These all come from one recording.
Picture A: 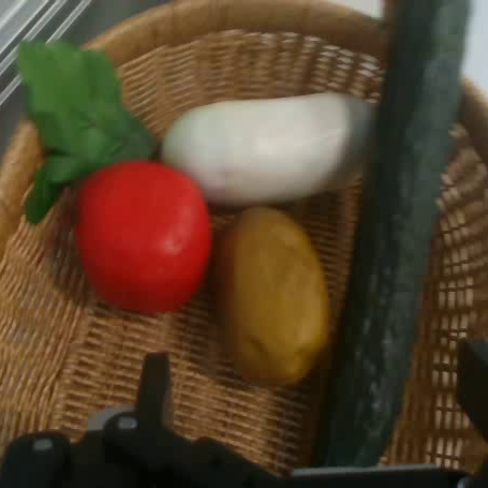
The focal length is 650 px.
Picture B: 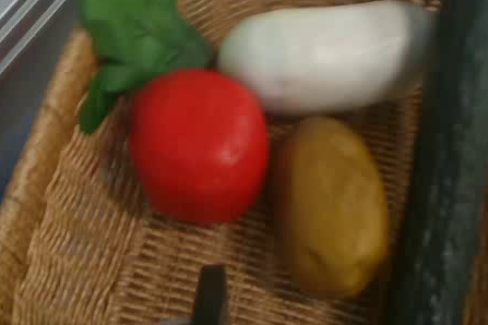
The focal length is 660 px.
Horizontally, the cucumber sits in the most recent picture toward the right.
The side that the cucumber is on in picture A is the right.
